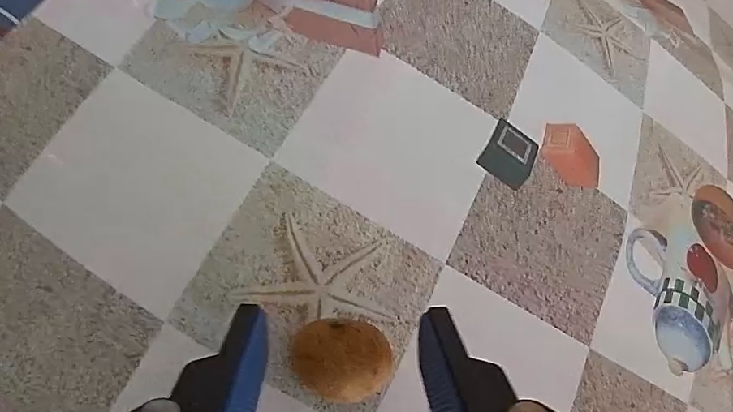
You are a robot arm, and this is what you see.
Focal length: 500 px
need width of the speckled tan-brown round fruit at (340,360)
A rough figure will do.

3 centimeters

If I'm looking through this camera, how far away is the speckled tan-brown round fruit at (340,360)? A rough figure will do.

12 centimeters

